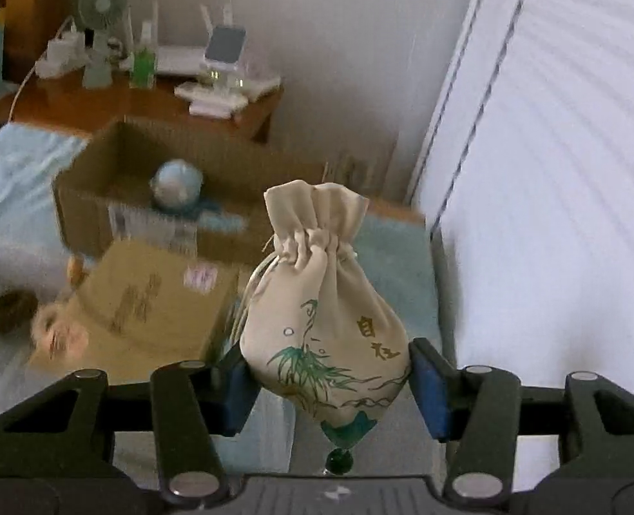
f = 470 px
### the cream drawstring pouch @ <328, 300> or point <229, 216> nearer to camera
cream drawstring pouch @ <328, 300>

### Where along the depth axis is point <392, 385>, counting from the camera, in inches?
5

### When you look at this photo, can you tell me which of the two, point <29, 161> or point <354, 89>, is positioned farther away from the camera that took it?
point <354, 89>

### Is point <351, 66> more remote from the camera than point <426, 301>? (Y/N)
Y.

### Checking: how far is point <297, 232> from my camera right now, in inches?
5

